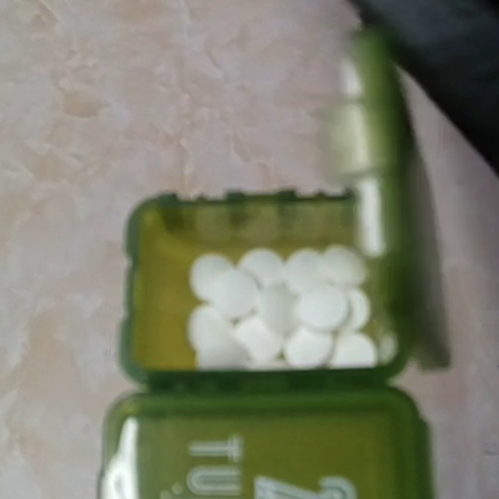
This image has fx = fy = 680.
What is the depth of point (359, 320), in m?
0.097
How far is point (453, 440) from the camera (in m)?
0.247
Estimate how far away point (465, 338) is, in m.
0.270
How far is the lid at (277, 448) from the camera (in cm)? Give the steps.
True size ≈ 3.9 cm
Opposite edges: (105, 448), (428, 448)
Size in the image = 428 - 105 = 323 px
Distance = focal length · true size / size in the image = 680 · 3.9 / 323 = 8.2 cm
